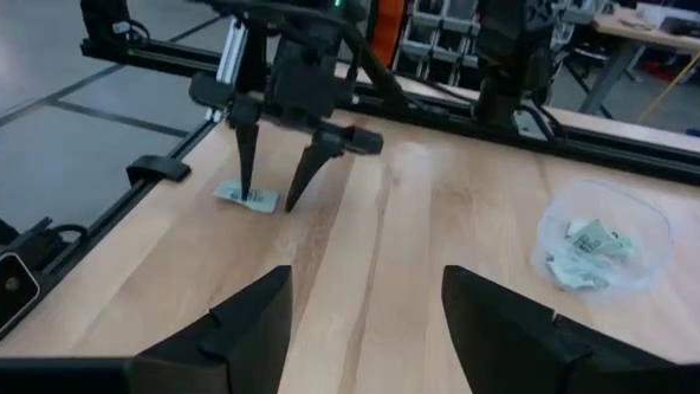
Input: The black frame rail seen at (108, 223) left of the gripper?
Output: yes
Input: Which way should the end effector shift to line up with the sachet seen at (264, 201), left or right? Tell me briefly.
Output: Left.
